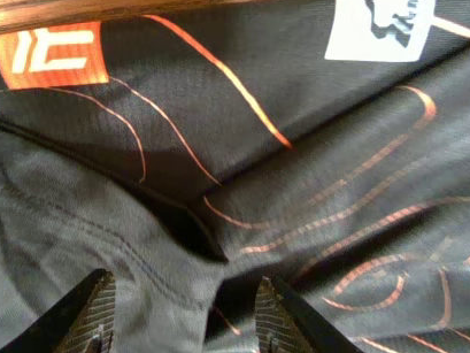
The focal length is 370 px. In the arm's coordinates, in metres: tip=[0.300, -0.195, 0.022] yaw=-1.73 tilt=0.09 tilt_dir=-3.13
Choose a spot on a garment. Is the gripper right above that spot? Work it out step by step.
Garment: at (306, 143)
Spot straight below the gripper: (184, 221)
Gap right in the image ≈ 0.034 m
Gap up in the image ≈ 0.028 m
Image right, in the arm's axes = (cos(yaw), sin(yaw)) = (cos(-1.73), sin(-1.73)) = (-0.159, -0.987)
Image up, in the arm's axes = (-sin(yaw), cos(yaw)) = (0.987, -0.159)
Move = gap right · image right + gap up · image up = 0.034 · (-0.159, -0.987) + 0.028 · (0.987, -0.159) = (0.022, -0.038) m
Goal = tip + move = (0.300, -0.195) + (0.022, -0.038) = (0.322, -0.233) m
Length of the move = √(0.022² + (-0.038)²) = 0.044 m
Lined up (within 0.02 m)? 0.044 ≥ 0.02, so no
